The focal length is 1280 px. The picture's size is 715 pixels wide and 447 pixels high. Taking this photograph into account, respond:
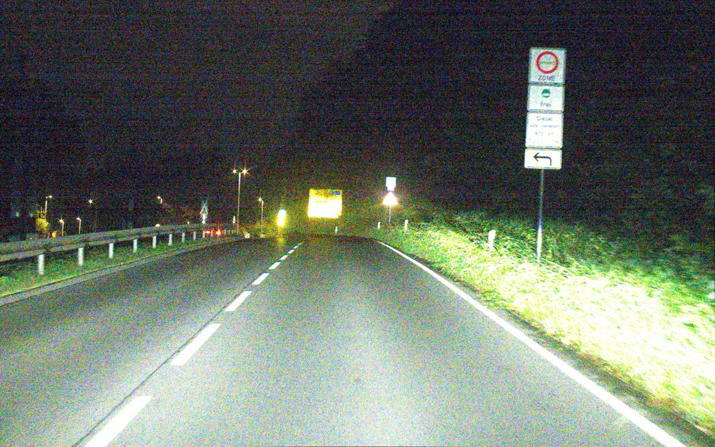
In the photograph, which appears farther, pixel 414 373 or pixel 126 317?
pixel 126 317

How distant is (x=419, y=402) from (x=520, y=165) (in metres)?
17.6

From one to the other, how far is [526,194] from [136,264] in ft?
33.0

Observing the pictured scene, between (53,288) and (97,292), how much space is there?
0.76 meters

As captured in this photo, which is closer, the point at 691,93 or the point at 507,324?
the point at 507,324

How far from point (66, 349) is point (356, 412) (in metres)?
5.08

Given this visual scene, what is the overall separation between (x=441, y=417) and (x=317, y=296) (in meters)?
11.6

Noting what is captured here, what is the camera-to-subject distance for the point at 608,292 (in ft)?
41.0

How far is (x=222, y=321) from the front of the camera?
53.6ft

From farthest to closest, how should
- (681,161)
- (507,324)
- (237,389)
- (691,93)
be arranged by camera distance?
(691,93) > (507,324) > (681,161) > (237,389)

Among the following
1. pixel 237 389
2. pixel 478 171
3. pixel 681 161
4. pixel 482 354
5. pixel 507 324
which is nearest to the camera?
pixel 237 389

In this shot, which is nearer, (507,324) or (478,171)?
(507,324)

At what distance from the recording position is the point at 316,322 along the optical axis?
53.8 ft

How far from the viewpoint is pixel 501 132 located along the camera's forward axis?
96.5 ft

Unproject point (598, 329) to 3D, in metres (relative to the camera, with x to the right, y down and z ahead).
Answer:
(2.44, 1.10, 12.80)

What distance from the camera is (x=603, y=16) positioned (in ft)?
90.1

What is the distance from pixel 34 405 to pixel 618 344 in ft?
18.1

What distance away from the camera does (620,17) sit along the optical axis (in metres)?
29.7

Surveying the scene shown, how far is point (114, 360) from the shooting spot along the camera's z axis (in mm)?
12475

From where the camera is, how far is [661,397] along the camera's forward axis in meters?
9.88

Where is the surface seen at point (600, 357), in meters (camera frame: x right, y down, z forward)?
(2.41, 1.35, 12.55)

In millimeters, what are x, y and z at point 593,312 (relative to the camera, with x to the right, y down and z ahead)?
(2464, 961, 13217)

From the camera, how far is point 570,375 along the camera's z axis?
37.6 ft
